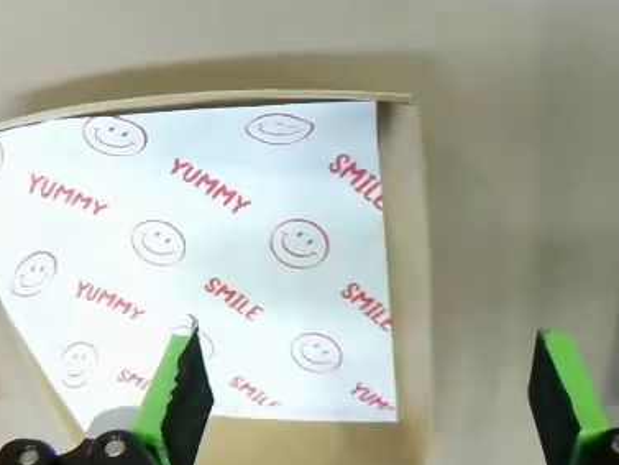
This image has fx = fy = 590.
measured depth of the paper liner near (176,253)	7 in.
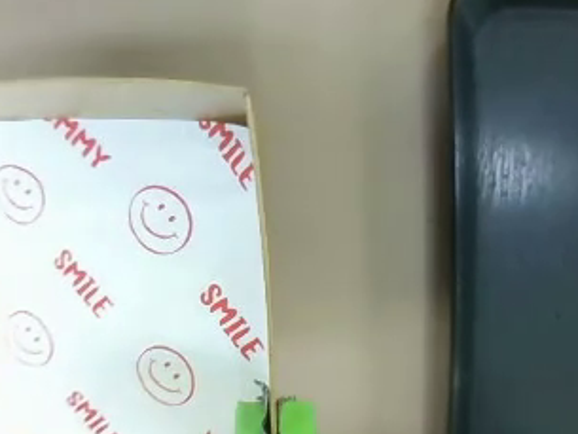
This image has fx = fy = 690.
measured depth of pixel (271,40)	13 in.
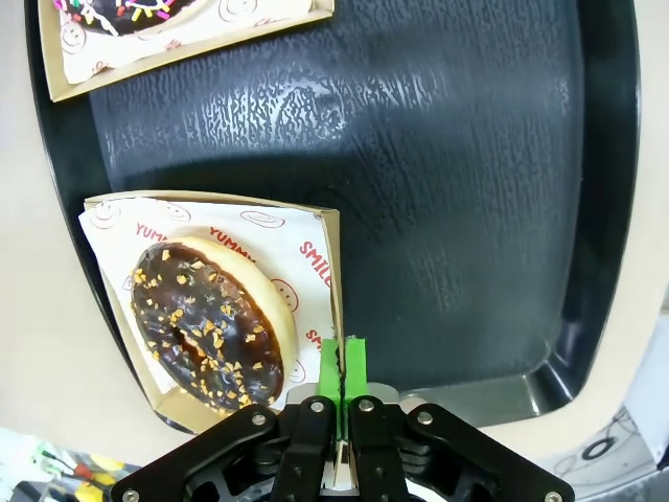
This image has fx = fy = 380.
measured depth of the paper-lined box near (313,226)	5 in.
